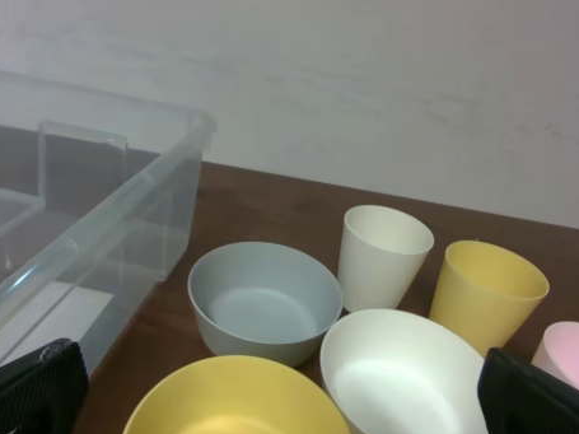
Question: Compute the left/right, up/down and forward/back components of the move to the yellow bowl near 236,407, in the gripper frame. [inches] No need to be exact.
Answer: left: 1 in; down: 6 in; forward: 5 in

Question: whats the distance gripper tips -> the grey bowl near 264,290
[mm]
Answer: 287 mm

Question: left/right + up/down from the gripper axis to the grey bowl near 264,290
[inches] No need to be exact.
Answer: left: 1 in; down: 6 in

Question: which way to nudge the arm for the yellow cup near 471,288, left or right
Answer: right

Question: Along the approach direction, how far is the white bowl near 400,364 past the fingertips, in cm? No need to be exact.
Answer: 17 cm

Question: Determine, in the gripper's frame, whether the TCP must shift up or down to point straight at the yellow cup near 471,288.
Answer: down

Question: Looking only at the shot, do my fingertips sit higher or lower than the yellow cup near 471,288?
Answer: lower

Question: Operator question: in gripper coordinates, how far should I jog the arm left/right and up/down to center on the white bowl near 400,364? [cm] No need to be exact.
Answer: right: 9 cm; down: 16 cm

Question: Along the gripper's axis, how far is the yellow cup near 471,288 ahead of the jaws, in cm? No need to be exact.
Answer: 18 cm

